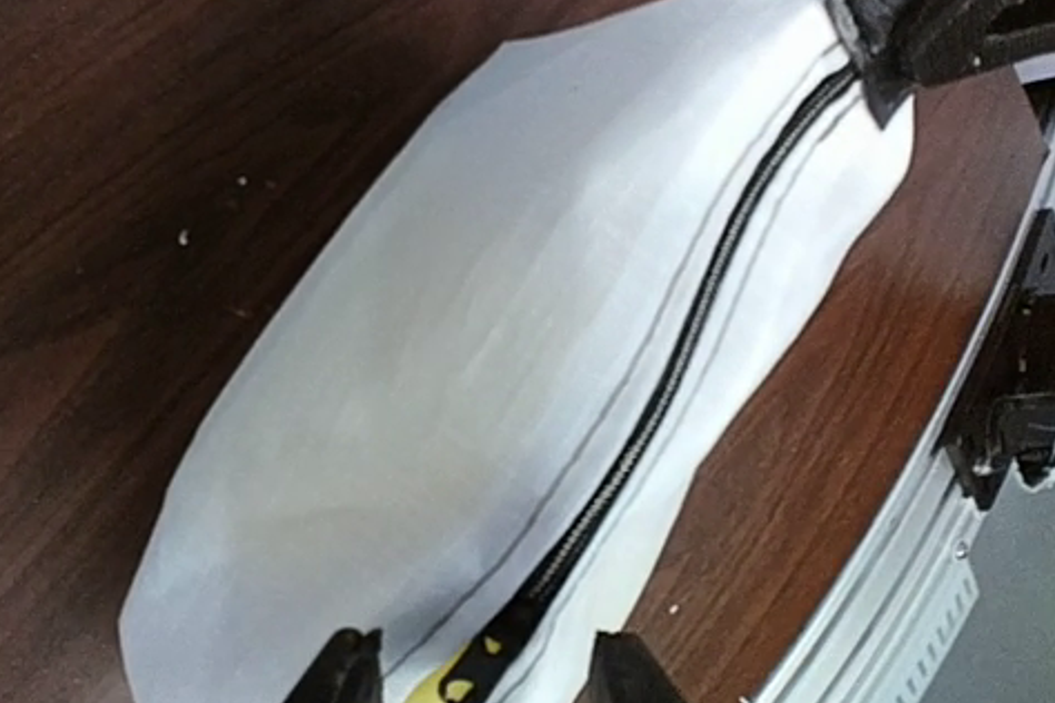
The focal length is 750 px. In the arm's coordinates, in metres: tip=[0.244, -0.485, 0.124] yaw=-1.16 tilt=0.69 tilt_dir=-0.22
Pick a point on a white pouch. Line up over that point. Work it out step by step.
White pouch: pixel (455, 443)
Where the gripper would land: (479, 660)
Gap right in the image ≈ -0.003 m
Gap up in the image ≈ 0.032 m
Image right, in the arm's axes = (cos(yaw), sin(yaw)) = (cos(-1.16), sin(-1.16)) = (0.399, -0.917)
Image up, in the arm's axes = (-sin(yaw), cos(yaw)) = (0.917, 0.399)
Move = gap right * image right + gap up * image up = -0.003 * (0.399, -0.917) + 0.032 * (0.917, 0.399) = (0.028, 0.016) m
Target = tip + move = (0.244, -0.485) + (0.028, 0.016) = (0.272, -0.469) m
Distance to move = sqrt(0.028^2 + 0.016^2) = 0.032 m
Already lined up (within 0.02 m)? 0.032 >= 0.02, so no
